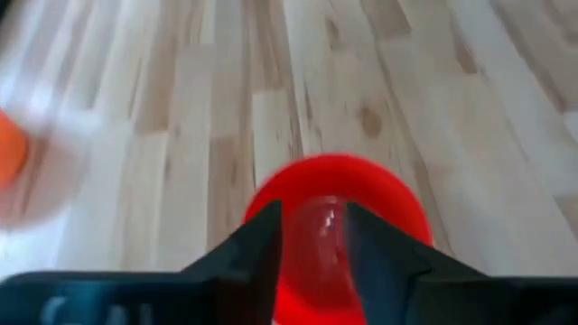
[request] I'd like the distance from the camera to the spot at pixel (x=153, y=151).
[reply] Around 28.3 centimeters
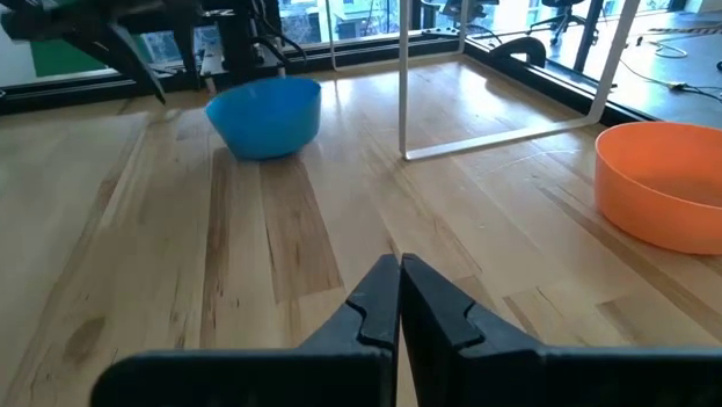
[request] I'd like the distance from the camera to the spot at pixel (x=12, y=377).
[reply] Around 20.6 centimeters
